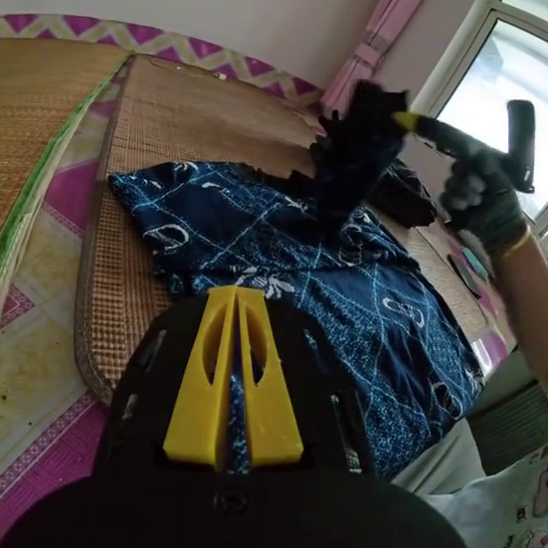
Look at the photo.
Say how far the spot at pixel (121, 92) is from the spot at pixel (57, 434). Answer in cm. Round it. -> 100 centimetres
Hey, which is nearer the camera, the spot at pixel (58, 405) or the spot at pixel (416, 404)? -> the spot at pixel (58, 405)
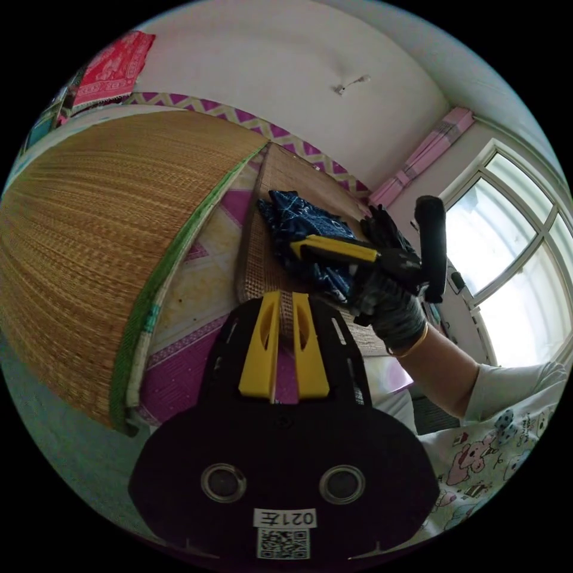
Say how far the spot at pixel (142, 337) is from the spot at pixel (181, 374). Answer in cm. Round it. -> 7 centimetres
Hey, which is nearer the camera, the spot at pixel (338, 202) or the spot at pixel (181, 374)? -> the spot at pixel (181, 374)
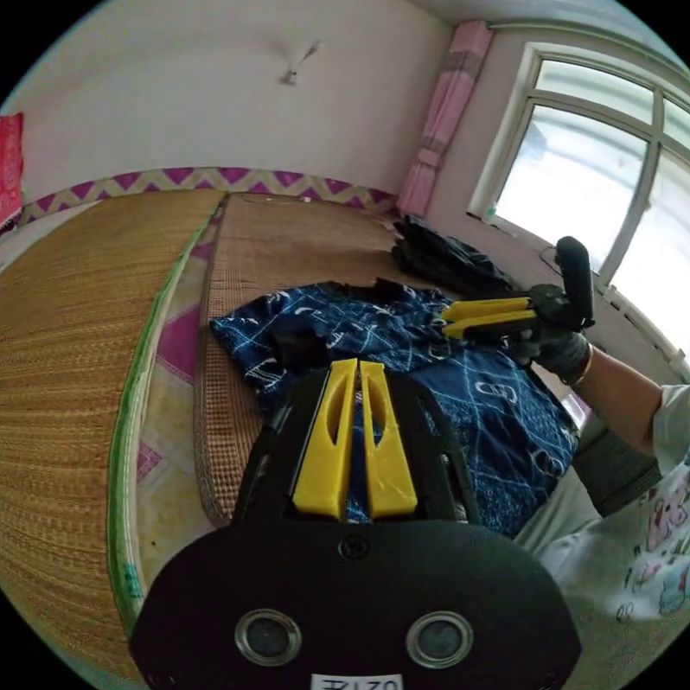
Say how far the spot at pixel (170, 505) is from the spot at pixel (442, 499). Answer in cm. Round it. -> 31 centimetres
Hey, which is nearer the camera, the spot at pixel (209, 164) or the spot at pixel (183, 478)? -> the spot at pixel (183, 478)
